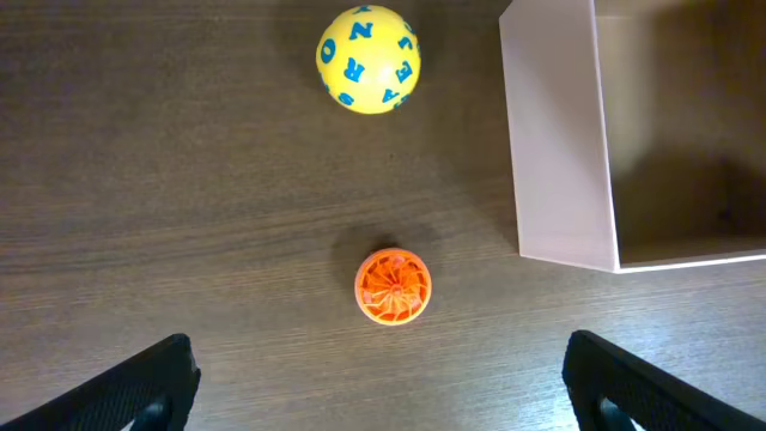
The real width of the orange ridged disc at (391, 287) is roughly 51 millimetres.
Straight-line distance, the orange ridged disc at (391, 287) to the yellow ball at (368, 49): 148 millimetres.
Comparing the orange ridged disc at (391, 287) and the yellow ball at (368, 49), the smaller distance from the camera belongs to the yellow ball.
